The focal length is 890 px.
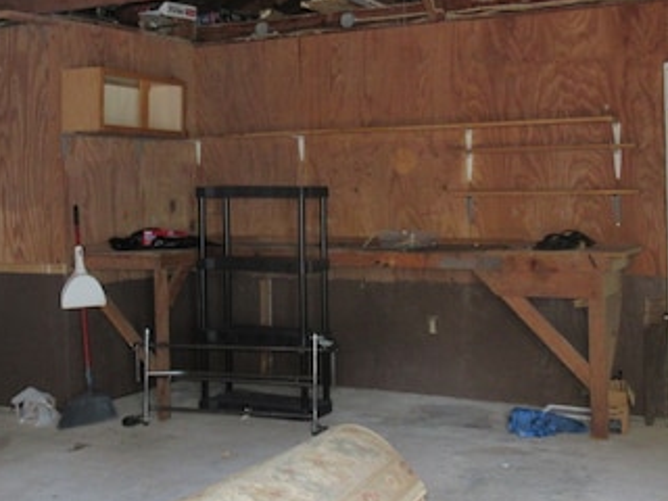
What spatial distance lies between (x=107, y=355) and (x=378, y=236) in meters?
2.05

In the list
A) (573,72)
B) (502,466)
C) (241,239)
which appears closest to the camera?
(502,466)

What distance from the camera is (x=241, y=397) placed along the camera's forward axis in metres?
5.79

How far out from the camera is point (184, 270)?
6010 millimetres

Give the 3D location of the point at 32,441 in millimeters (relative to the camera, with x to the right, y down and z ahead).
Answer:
(-1753, 1102, 5161)

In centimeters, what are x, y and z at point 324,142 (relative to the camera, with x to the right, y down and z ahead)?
(-7, -80, 654)

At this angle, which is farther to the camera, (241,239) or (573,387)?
(241,239)

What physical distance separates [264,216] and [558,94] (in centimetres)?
238

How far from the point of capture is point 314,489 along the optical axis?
2.81 meters

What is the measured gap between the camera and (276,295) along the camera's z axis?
6811mm

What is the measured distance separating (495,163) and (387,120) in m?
0.85

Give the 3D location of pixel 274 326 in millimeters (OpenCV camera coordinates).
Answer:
(-431, 538, 6393)

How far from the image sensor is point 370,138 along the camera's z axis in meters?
6.37

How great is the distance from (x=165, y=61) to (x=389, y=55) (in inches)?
69.0

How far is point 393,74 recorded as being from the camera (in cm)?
625

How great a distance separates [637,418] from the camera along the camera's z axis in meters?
5.64

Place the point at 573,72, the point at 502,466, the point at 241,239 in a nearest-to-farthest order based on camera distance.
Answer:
the point at 502,466 → the point at 573,72 → the point at 241,239

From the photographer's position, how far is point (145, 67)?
6.50 m

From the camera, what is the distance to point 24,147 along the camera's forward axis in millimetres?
5784

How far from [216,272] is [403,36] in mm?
2249

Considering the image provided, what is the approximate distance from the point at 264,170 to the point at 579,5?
2577mm

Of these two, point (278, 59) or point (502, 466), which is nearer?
point (502, 466)

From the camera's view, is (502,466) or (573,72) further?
(573,72)
